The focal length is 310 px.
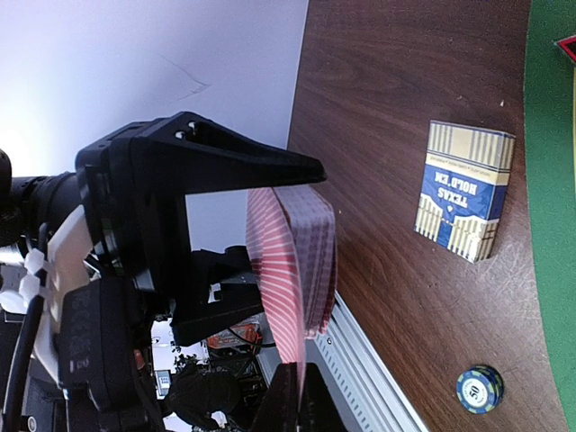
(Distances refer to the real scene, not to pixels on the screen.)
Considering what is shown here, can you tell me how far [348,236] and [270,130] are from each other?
0.947 feet

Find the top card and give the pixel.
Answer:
(281, 288)

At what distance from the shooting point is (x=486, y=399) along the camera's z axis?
0.561 feet

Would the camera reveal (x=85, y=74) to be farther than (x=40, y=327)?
Yes

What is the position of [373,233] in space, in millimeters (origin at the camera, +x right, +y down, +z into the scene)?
(88, 22, 325)

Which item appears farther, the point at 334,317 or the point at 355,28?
the point at 334,317

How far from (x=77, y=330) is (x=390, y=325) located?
302 millimetres

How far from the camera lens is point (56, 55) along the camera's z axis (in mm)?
355

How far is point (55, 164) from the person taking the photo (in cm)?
45.9

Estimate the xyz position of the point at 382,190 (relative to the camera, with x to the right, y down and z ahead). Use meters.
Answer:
(0.092, -0.024, 0.306)

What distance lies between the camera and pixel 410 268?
0.272m

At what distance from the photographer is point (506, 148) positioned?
0.520 feet

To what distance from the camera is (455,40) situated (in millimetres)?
191

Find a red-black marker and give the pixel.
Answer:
[567,45]

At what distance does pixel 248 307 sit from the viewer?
0.491ft

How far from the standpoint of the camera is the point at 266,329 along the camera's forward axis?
0.750m

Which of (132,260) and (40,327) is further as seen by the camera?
(132,260)

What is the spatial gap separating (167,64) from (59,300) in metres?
0.481

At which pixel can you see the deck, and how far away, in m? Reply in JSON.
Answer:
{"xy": [317, 252], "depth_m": 0.104}

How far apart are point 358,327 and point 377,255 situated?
10.6cm
